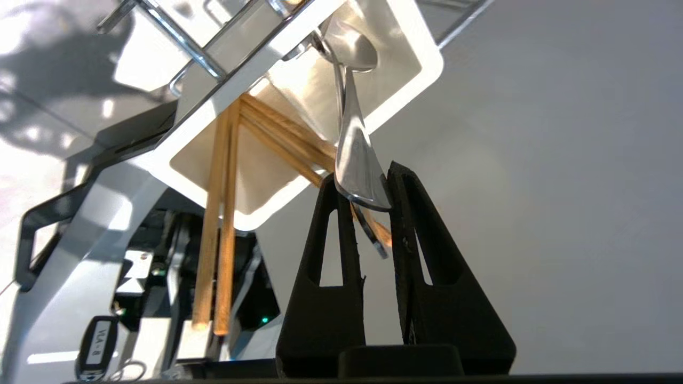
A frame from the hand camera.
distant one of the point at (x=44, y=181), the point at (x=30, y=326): the point at (x=44, y=181)
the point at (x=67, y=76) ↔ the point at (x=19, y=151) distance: 7 inches
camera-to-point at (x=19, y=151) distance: 26 inches
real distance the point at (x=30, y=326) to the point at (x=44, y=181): 12 inches
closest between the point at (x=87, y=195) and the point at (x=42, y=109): the point at (x=87, y=195)
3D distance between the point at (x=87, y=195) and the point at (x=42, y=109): 10 inches
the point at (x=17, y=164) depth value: 27 inches
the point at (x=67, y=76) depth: 25 inches
